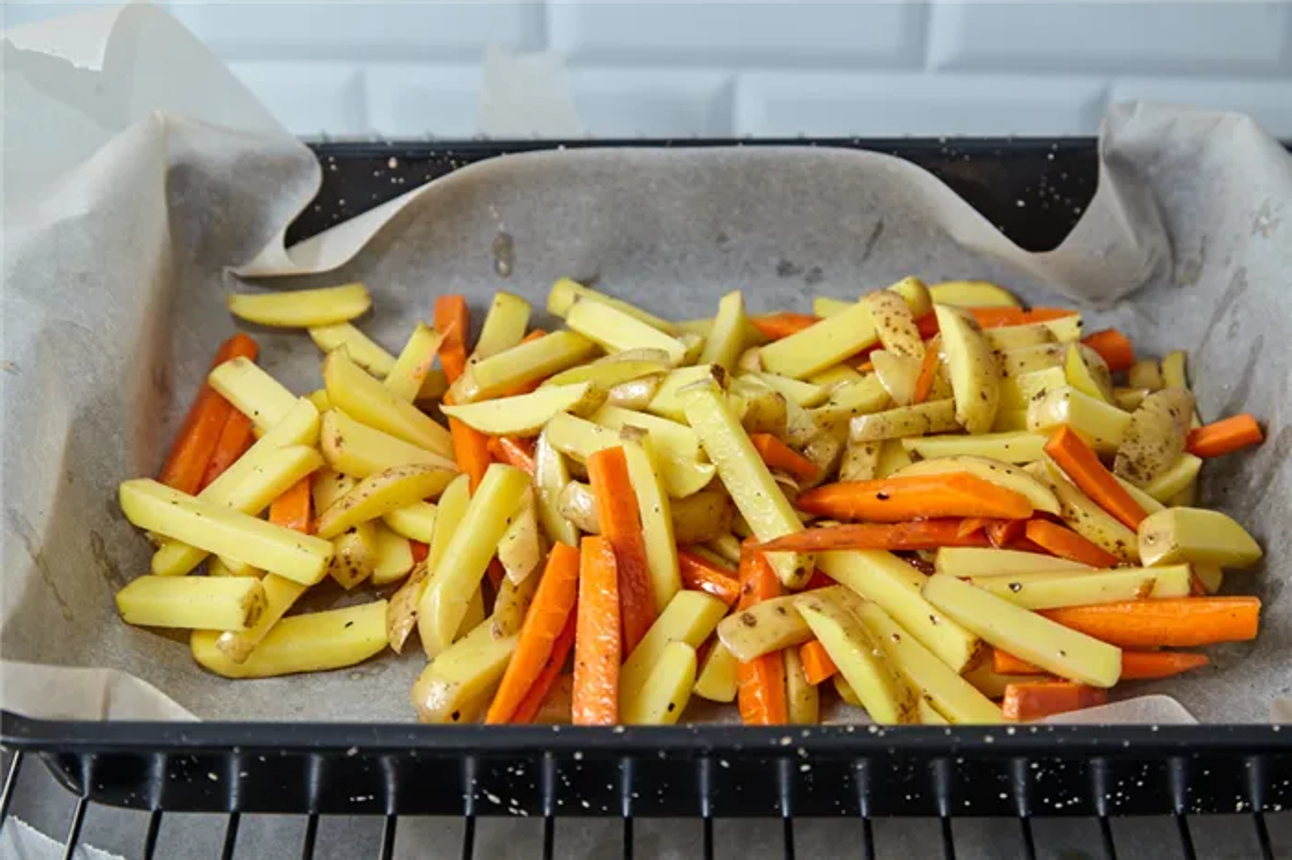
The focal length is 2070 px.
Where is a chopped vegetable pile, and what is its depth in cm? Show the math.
Location: (698, 508)
Edges: (126, 499), (1252, 545)
Size in the image = √((1252 − 126)² + (545 − 499)²) = 1127 px
Actual size ≈ 33.3 cm
Depth = focal length × actual size / size in the image = 2070 × 33.3 / 1127 = 61.2 cm
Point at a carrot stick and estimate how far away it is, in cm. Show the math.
Location: (916, 499)
Edges: (798, 499), (1027, 499)
Size in the image = 1027 − 798 = 229 px
Actual size ≈ 6.7 cm
Depth = focal length × actual size / size in the image = 2070 × 6.7 / 229 = 60.6 cm
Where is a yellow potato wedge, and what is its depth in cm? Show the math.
Location: (1088, 585)
Edges: (975, 585), (1189, 582)
Size in the image = √((1189 − 975)² + (585 − 582)²) = 214 px
Actual size ≈ 6.1 cm
Depth = focal length × actual size / size in the image = 2070 × 6.1 / 214 = 59.0 cm
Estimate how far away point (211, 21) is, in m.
0.746
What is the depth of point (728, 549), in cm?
62.0
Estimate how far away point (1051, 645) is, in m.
0.570
